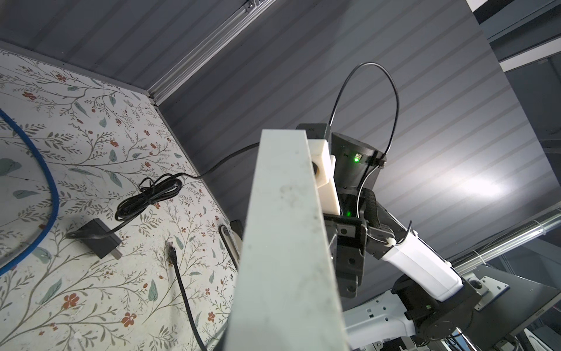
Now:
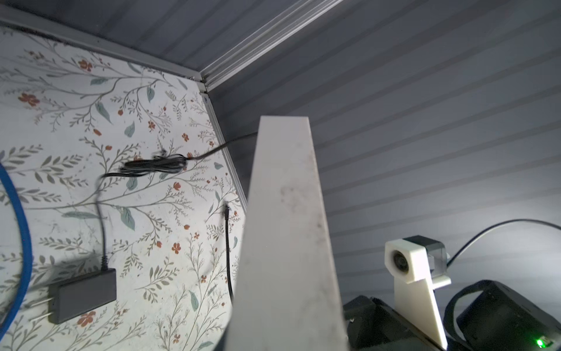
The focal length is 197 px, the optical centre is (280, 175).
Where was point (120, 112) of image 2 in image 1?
[93, 110]
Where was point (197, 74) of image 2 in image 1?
[145, 92]
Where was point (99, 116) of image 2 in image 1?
[78, 111]
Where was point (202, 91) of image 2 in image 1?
[152, 104]
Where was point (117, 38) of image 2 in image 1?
[77, 62]
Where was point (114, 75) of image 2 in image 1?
[83, 85]
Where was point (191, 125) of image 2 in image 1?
[149, 124]
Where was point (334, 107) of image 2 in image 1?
[259, 96]
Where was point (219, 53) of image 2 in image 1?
[162, 73]
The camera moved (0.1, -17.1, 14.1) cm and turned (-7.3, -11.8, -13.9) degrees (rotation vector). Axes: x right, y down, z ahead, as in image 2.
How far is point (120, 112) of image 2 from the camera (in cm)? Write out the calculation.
In image 1: (93, 110)
Lens distortion: small
With the camera's turn undone = (93, 110) rotated by (7.3, 11.8, 13.9) degrees = (171, 57)
Disparity in y = 57 - 112 = -55 px
Pixels from centre = 57 - 175 = -118 px
Depth = (focal length * move down - pixels from centre * move ahead) / disparity = (197 * (-17.1) - (-118) * 14.1) / (-55) = (-3368.7 - (-1663.8)) / (-55) = -1704.9 / (-55) = 31.0 cm
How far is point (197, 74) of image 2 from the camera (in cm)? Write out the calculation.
In image 1: (145, 92)
Lens distortion: small, but non-square pixels can throw off triangulation
Depth by eye ≈ 54.6 cm
